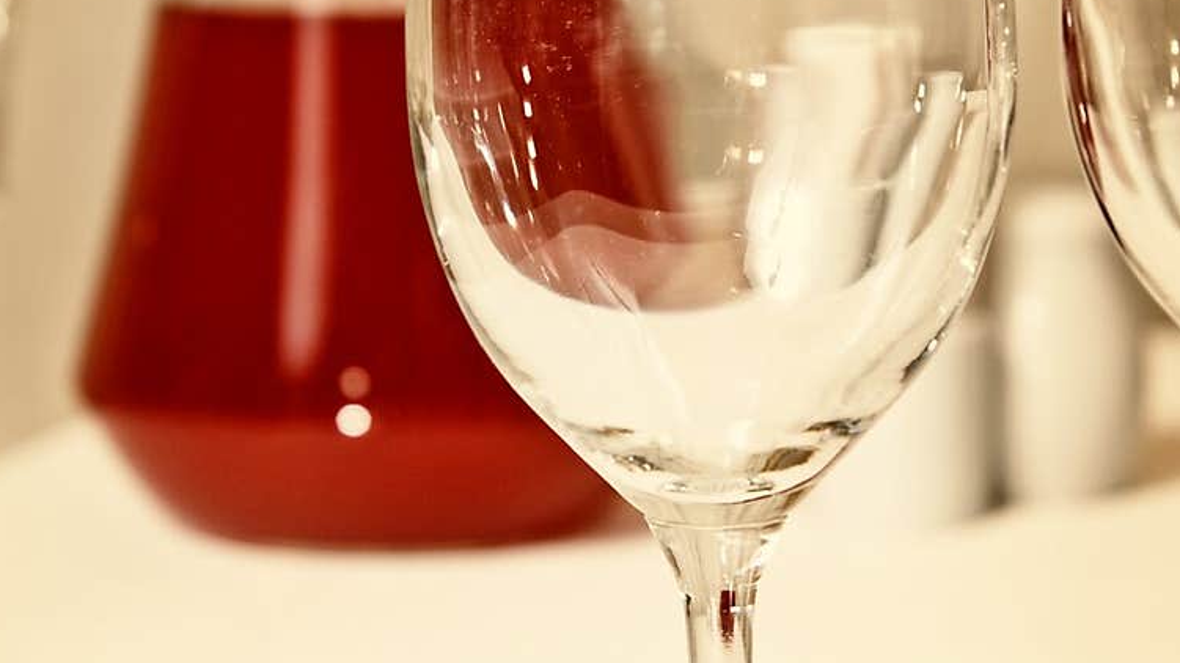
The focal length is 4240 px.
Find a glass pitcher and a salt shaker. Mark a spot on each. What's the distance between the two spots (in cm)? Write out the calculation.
Glass pitcher: at (293, 52), depth ~ 87.7 cm
Salt shaker: at (1066, 349), depth ~ 90.0 cm
Gap across the image ~ 17.4 cm
Depth gap = 90.0 - 87.7 = 2.3 cm
Straight-line distance = sqrt(gap across the image**2 + depth gap**2) = sqrt(17.4**2 + 2.3**2) = 17.6 cm
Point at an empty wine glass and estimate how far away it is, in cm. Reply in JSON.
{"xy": [712, 311], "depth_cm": 54.3}
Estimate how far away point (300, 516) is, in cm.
87.1
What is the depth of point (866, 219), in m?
0.540
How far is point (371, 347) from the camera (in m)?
0.860
